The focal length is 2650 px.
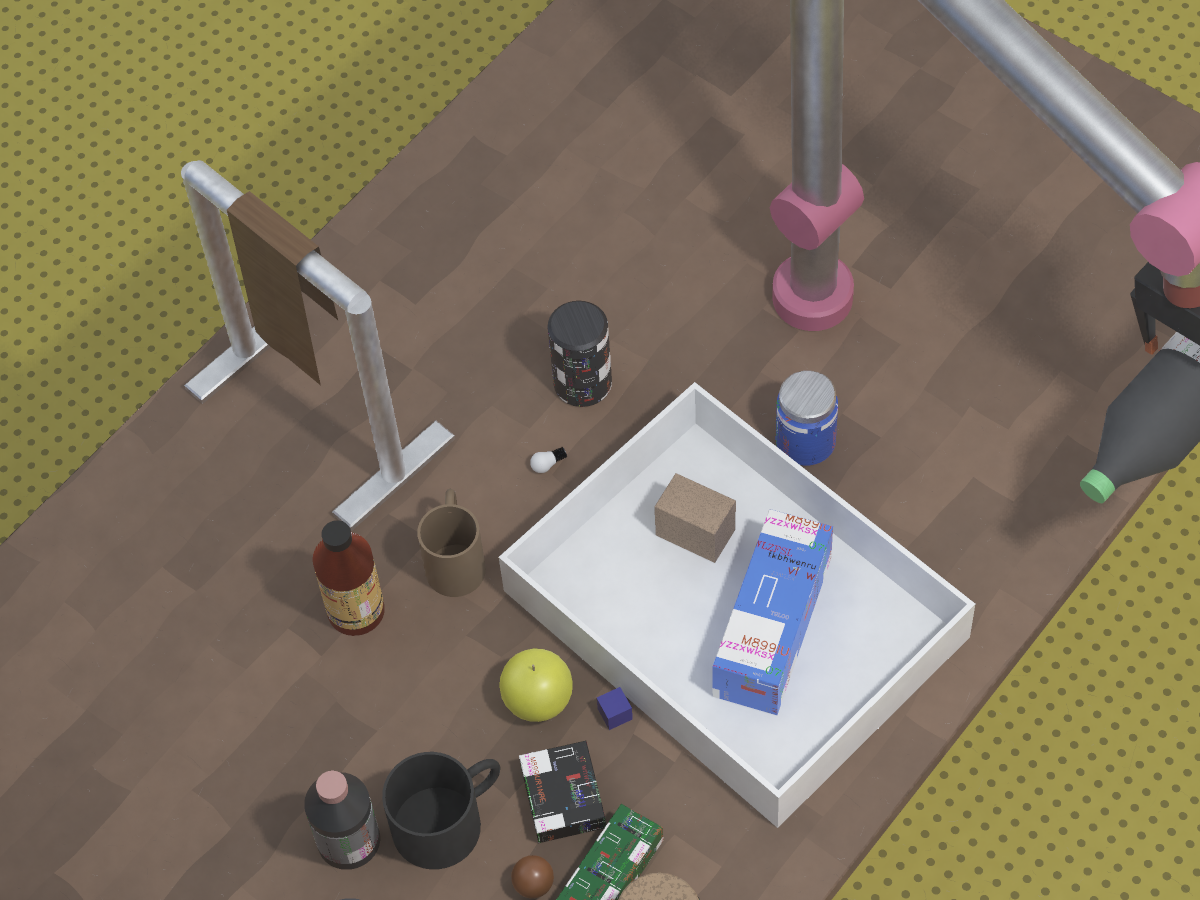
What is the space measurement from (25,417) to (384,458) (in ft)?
3.432

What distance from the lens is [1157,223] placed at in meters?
2.331

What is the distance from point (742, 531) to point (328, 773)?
0.554 metres

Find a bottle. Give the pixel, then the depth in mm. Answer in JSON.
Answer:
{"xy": [348, 580], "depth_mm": 2732}

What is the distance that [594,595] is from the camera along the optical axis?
284.2cm

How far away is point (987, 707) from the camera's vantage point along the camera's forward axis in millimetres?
3443

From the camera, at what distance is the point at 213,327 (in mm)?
3808

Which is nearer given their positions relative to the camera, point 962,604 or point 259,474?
point 962,604

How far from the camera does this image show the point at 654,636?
2.813 m

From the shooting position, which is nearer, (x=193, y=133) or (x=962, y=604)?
(x=962, y=604)

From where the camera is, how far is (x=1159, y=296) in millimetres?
2464

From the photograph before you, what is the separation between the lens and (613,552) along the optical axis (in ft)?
9.411

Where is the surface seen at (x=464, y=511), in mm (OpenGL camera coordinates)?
(-144, -65, -2809)

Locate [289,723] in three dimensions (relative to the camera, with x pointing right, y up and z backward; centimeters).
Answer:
(-32.6, -28.7, -278.2)

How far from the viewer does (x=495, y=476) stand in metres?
2.928

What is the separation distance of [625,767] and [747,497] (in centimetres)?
34.6

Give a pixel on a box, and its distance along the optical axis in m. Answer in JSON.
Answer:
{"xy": [695, 517], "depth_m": 2.813}

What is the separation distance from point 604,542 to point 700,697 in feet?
0.702
